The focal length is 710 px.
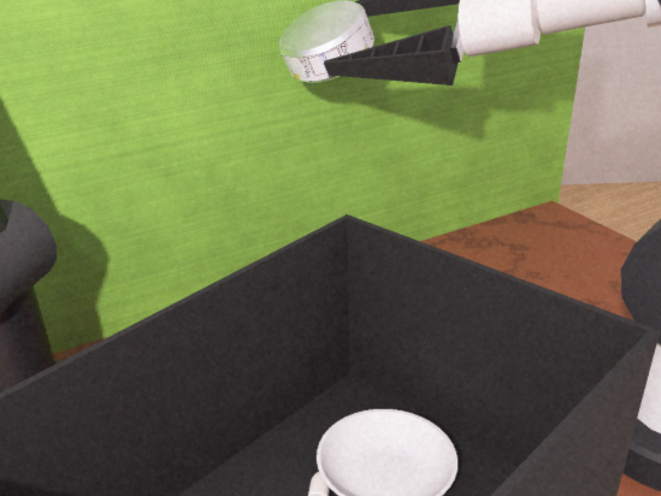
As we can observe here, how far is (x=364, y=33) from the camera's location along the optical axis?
2.119ft

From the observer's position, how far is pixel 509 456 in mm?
573

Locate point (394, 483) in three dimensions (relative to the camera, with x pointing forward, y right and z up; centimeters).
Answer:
(55.3, 5.0, -18.6)

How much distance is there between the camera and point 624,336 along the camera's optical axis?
1.516ft

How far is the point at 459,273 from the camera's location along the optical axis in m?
0.538

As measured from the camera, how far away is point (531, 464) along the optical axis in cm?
35.3

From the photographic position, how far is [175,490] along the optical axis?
545 mm

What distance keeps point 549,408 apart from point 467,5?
0.320m

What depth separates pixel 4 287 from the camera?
522mm

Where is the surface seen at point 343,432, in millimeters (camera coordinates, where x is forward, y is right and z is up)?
(585, 11, -155)

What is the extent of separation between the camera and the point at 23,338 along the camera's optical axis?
1.860ft

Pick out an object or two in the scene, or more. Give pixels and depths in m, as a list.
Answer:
- bowl (387, 460): 0.574 m
- can (324, 39): 0.639 m
